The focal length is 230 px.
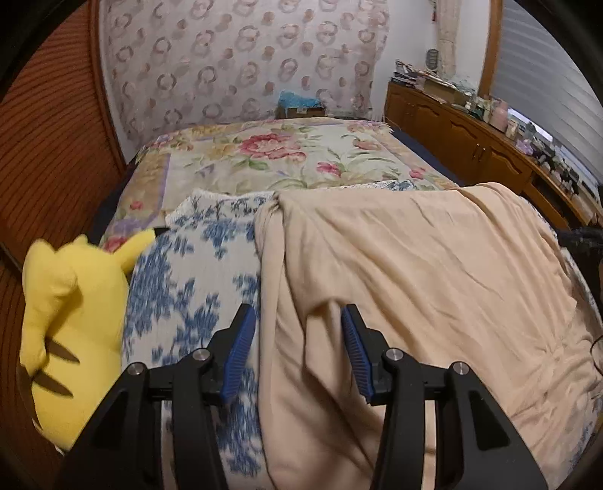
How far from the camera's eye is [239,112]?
5.113 ft

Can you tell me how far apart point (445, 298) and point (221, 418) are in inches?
7.09

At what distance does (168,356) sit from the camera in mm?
123

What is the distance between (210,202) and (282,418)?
60.1 centimetres

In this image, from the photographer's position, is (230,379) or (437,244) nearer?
(230,379)

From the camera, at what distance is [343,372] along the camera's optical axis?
4.16 inches

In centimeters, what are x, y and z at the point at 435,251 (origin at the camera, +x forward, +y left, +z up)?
(18.9, -12.6, -0.1)

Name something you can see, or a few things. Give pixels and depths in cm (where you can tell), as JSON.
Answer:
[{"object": "yellow plush toy", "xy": [75, 323]}, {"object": "floral bedspread", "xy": [286, 158], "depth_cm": 84.0}, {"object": "peach garment", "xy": [414, 271], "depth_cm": 17.1}, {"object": "wooden cabinet", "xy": [470, 143], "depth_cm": 109.1}, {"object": "blue-and-white floral towel", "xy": [196, 271], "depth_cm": 16.8}]

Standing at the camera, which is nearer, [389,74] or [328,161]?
[328,161]

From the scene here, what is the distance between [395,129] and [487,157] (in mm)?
639

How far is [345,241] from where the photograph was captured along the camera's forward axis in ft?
0.58

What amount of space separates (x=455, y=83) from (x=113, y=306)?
2.35 metres

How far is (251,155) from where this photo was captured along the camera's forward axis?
85.6cm

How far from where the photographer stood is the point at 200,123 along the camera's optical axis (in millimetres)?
1511

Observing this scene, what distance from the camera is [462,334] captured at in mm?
137

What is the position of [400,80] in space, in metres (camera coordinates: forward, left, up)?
(1.508, -0.903, 1.519)

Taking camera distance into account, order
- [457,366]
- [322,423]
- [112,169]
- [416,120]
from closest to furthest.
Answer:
[457,366], [322,423], [112,169], [416,120]

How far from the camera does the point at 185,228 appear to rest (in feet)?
0.65
